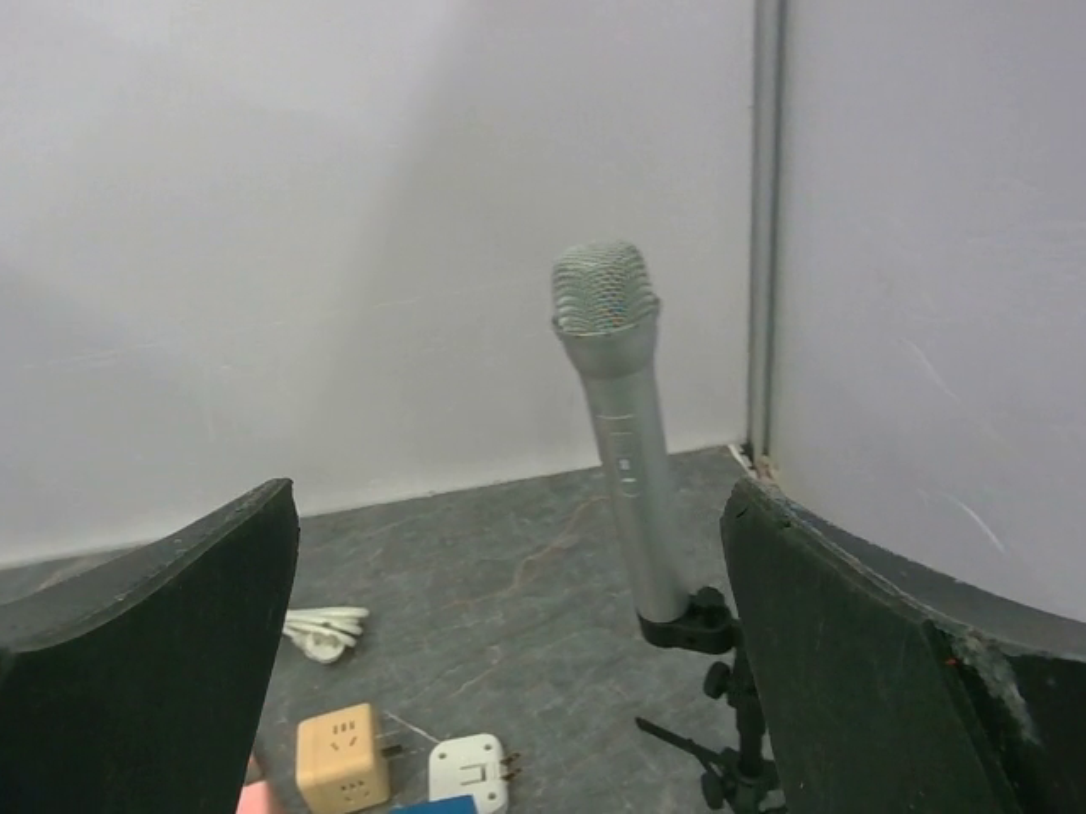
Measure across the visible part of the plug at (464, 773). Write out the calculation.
True size ≈ 6.1 cm
Edges: (428, 773), (508, 773)
Apparent size = 508 − 428 = 80 px
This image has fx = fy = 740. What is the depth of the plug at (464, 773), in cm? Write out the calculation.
Depth = focal length × true size / apparent size = 740 × 6.1 / 80 = 56.4 cm
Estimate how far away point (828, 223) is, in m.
0.629
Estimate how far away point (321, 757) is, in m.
0.529
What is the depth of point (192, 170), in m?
0.692
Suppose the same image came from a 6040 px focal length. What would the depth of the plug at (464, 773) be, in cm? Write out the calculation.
Depth = focal length × true size / apparent size = 6040 × 6.1 / 80 = 460.6 cm
